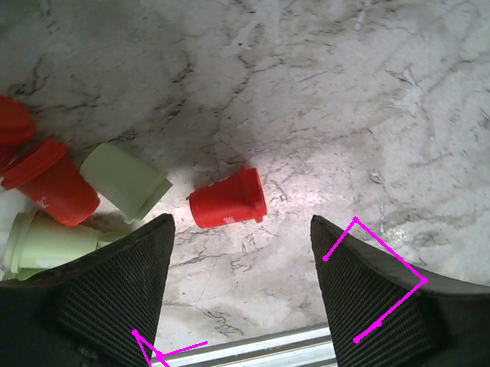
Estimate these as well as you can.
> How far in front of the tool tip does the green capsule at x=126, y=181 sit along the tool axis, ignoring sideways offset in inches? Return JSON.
{"result_in": 0.9}
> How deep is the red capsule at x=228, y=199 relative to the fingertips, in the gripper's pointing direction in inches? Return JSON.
{"result_in": 0.9}
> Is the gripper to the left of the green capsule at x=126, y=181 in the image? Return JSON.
{"result": false}
